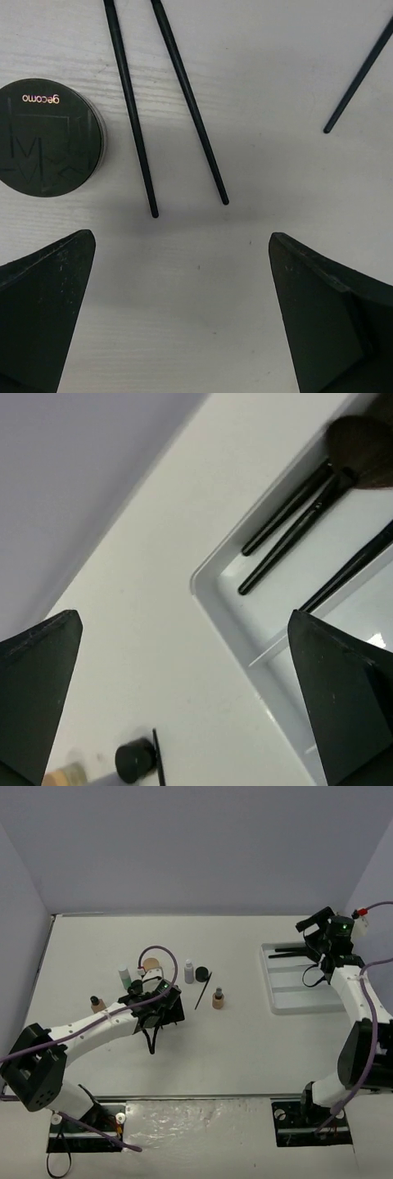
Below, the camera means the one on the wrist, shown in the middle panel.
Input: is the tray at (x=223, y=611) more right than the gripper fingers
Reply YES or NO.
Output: YES
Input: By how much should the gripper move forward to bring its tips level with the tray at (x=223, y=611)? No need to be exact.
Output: approx. 12 centimetres
